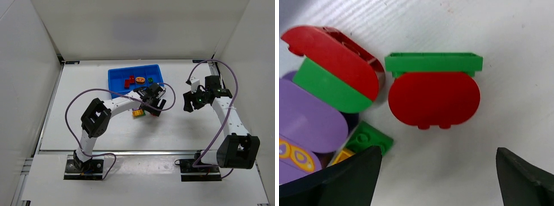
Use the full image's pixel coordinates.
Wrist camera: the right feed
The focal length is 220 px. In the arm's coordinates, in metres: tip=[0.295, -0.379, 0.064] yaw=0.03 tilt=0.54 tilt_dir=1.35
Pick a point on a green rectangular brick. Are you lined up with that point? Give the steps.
Green rectangular brick: at (433, 63)
Going straight down, the gripper lands at: (431, 127)
Offset right in the picture ≈ 0.001 m
Offset up in the picture ≈ 0.056 m
Picture right, in the arm's axes = (cos(yaw), sin(yaw)) = (cos(0.03), sin(0.03)) = (1.000, 0.030)
Picture up, in the arm's axes = (-sin(yaw), cos(yaw)) = (-0.030, 1.000)
Move = offset right × picture right + offset up × picture up = 0.001 × (1.000, 0.030) + 0.056 × (-0.030, 1.000) = (-0.001, 0.056) m
New position = tip + move = (0.295, -0.379) + (-0.001, 0.056) = (0.294, -0.323) m
Distance to move = √((-0.001)² + 0.056²) = 0.056 m
Lined up (within 0.02 m)? 0.056 ≥ 0.02, so no
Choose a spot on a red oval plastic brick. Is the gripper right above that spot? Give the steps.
Red oval plastic brick: at (433, 98)
Going straight down, the gripper lands at: (431, 127)
Offset right in the picture ≈ 0.000 m
Offset up in the picture ≈ 0.033 m
Picture right, in the arm's axes = (cos(yaw), sin(yaw)) = (cos(0.03), sin(0.03)) = (1.000, 0.030)
Picture up, in the arm's axes = (-sin(yaw), cos(yaw)) = (-0.030, 1.000)
Move = offset right × picture right + offset up × picture up = 0.000 × (1.000, 0.030) + 0.033 × (-0.030, 1.000) = (-0.001, 0.033) m
New position = tip + move = (0.295, -0.379) + (-0.001, 0.033) = (0.294, -0.346) m
Distance to move = √((-0.001)² + 0.033²) = 0.033 m
Lined up (within 0.02 m)? 0.033 ≥ 0.02, so no
